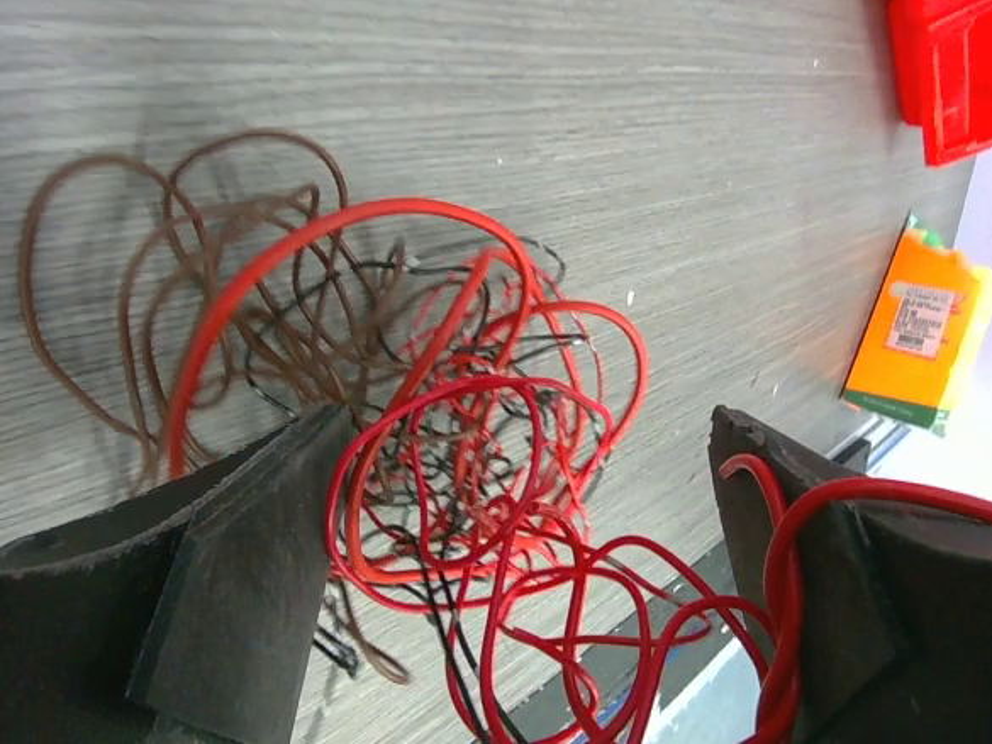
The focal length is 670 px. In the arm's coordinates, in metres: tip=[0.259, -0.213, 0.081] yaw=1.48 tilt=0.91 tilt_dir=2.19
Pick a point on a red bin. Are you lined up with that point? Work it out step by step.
Red bin: at (989, 2)
Where the gripper would land, going straight down: (367, 347)
Error right in the image ≈ 0.331 m
Error up in the image ≈ 0.121 m
Image right, in the arm's axes = (cos(yaw), sin(yaw)) = (cos(1.48), sin(1.48)) = (0.091, 0.996)
Image up, in the arm's axes = (-sin(yaw), cos(yaw)) = (-0.996, 0.091)
Move = error right × image right + error up × image up = 0.331 × (0.091, 0.996) + 0.121 × (-0.996, 0.091) = (-0.090, 0.341) m
Goal = tip + move = (0.259, -0.213) + (-0.090, 0.341) = (0.169, 0.128) m
Distance to move = √((-0.090)² + 0.341²) = 0.353 m
Lined up (within 0.02 m)? 0.353 ≥ 0.02, so no
